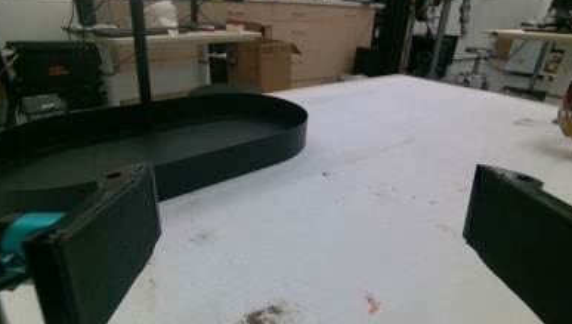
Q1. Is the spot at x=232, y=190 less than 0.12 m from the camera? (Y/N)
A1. N.

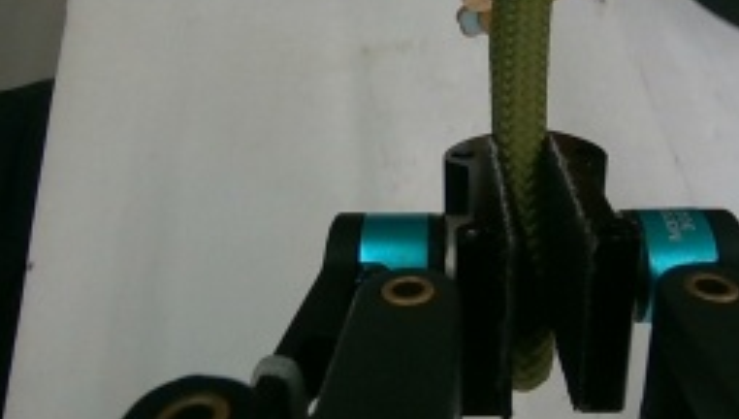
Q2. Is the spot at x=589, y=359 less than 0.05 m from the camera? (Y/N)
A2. N.

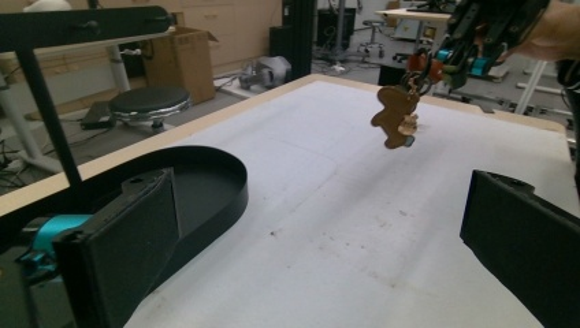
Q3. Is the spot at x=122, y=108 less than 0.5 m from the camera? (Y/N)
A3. N.

